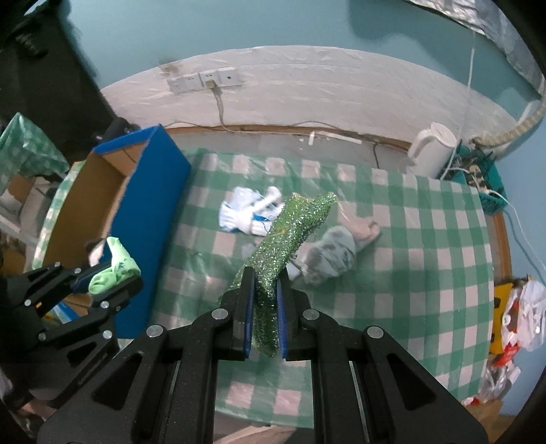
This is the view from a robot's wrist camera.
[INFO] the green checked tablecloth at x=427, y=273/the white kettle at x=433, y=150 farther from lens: the white kettle
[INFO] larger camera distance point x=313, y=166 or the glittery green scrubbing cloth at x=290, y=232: point x=313, y=166
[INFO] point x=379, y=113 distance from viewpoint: 668 millimetres
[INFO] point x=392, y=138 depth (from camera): 754 millimetres
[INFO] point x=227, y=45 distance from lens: 549 millimetres
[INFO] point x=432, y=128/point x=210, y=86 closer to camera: point x=432, y=128
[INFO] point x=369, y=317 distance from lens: 241 millimetres
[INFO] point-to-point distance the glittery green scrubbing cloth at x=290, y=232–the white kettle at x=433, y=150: 746 millimetres
